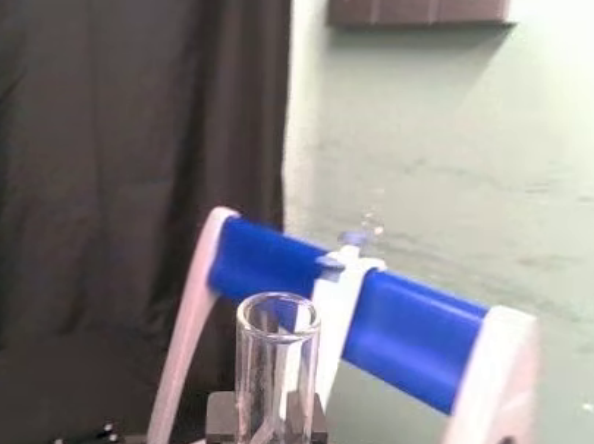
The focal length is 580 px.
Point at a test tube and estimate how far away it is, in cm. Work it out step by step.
Position in the image: (276, 323)
Endpoints: (237, 409), (313, 411)
Size in pixels = √((313 − 237)² + (411 − 409)²) = 76 px
Physical size ≈ 1.8 cm
Distance from the camera = focal length × physical size ÷ size in pixels = 580 × 1.8 ÷ 76 = 13.7 cm
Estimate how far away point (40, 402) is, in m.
0.693
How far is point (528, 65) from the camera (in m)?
0.663
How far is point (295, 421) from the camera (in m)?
0.130
